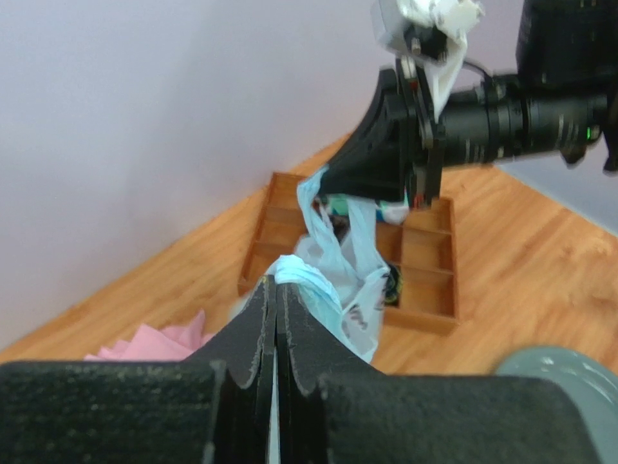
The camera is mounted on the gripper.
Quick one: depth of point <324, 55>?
approx. 759mm
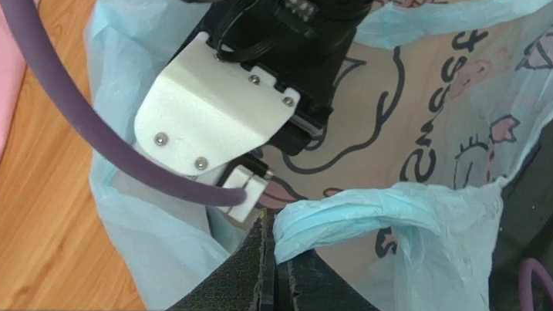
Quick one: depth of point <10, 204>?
approx. 491mm
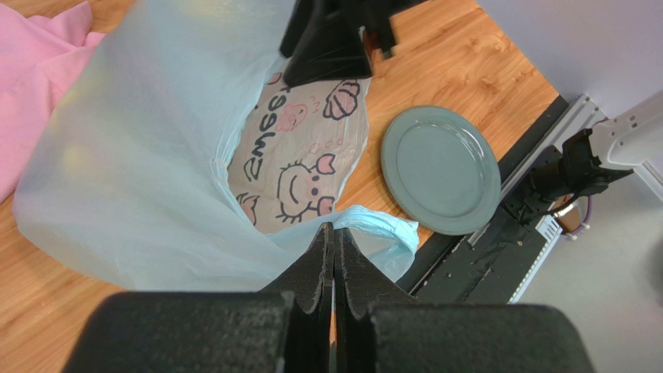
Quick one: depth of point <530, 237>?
approx. 566mm
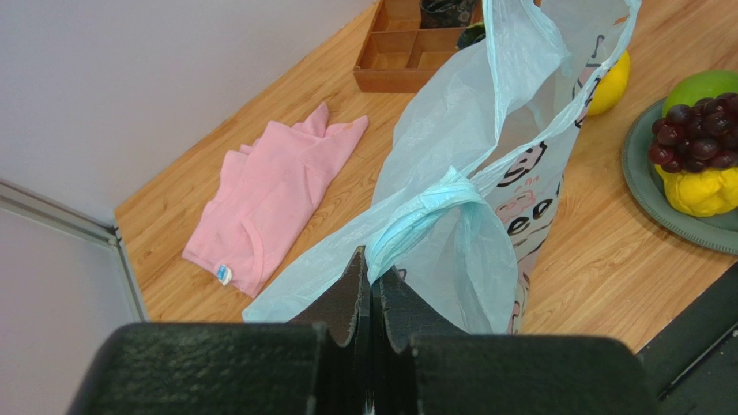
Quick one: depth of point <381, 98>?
approx. 628mm
